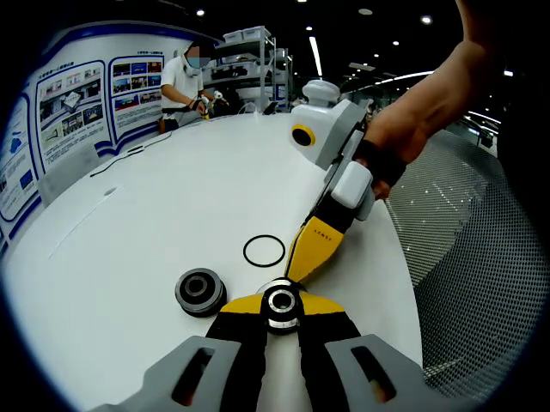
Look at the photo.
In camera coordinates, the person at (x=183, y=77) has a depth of 107.5 cm.
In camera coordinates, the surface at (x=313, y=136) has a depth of 16.8 cm.
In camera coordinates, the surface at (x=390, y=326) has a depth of 10.8 cm.
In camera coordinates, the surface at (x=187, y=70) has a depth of 106.3 cm.
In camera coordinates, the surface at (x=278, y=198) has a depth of 27.0 cm.
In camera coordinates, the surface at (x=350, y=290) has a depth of 14.4 cm.
